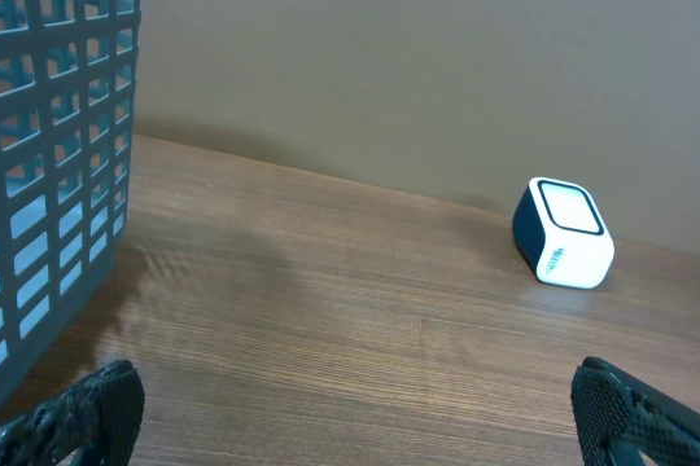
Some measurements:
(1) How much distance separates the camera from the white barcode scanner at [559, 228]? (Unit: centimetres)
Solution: Roughly 47.4 cm.
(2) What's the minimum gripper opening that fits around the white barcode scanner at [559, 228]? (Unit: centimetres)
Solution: Roughly 11.5 cm.
